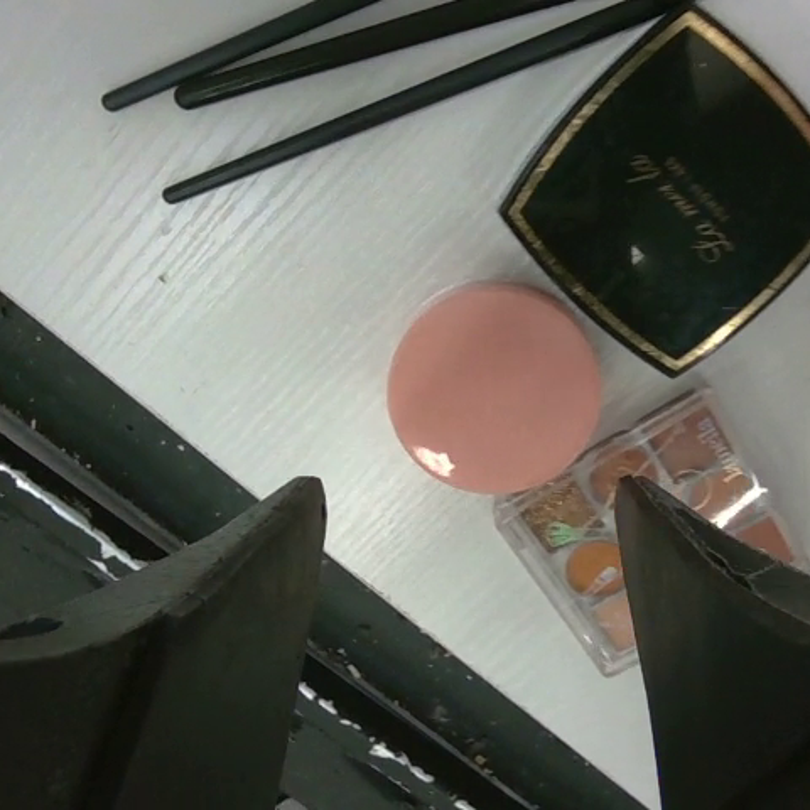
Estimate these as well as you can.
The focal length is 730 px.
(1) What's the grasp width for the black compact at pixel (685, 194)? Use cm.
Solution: 6.6cm
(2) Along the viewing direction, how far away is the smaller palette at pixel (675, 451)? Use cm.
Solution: 20.2cm
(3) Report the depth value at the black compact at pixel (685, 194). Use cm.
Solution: 16.7cm
